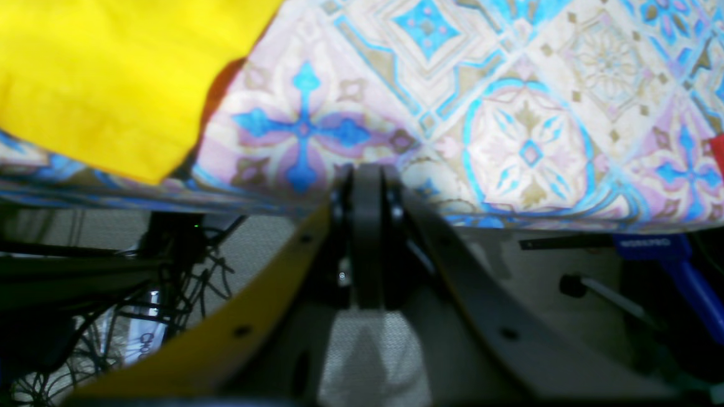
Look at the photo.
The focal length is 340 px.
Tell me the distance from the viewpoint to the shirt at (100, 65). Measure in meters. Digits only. 0.138
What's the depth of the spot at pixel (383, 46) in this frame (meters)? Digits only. 0.177
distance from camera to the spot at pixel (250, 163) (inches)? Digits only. 5.9
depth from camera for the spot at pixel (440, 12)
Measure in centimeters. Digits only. 18.9
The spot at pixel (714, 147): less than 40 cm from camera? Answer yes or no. yes
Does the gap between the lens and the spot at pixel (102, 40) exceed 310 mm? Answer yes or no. no
